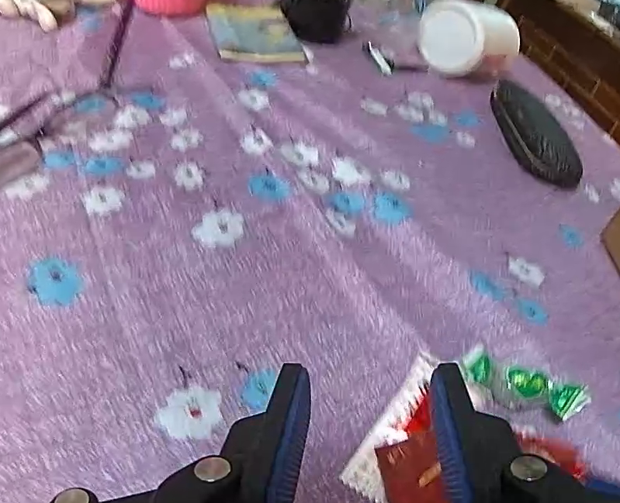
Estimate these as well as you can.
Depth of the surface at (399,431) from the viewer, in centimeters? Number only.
18.9
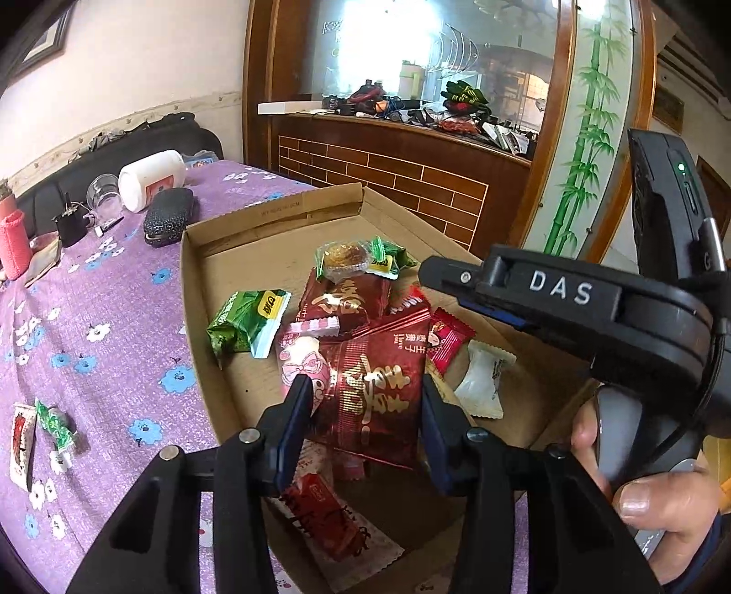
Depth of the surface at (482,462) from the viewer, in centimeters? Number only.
6.2
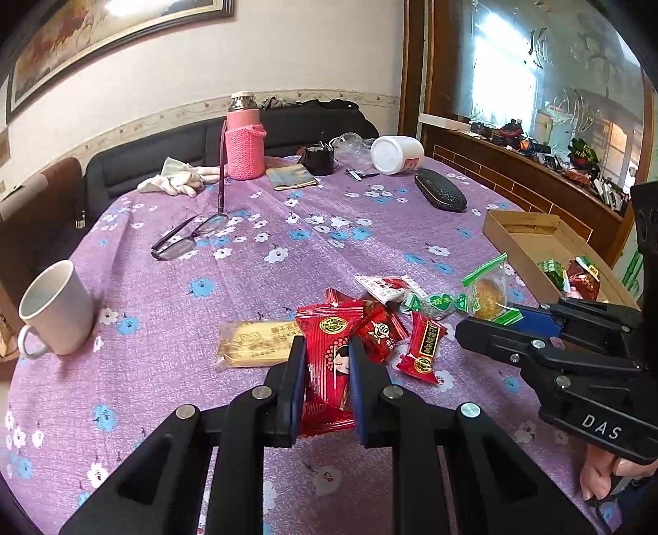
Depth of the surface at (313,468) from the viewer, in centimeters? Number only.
11.6
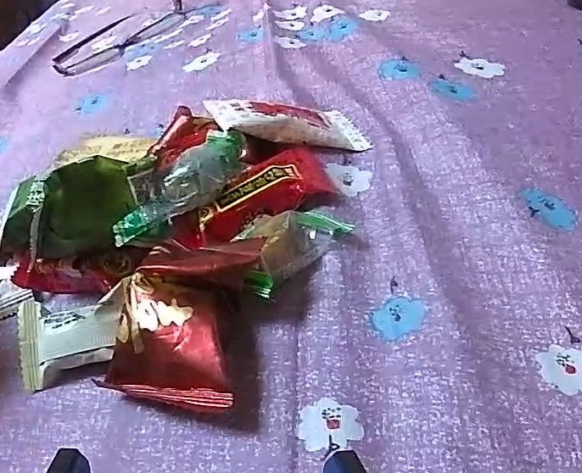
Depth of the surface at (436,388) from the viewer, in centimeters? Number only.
14.9
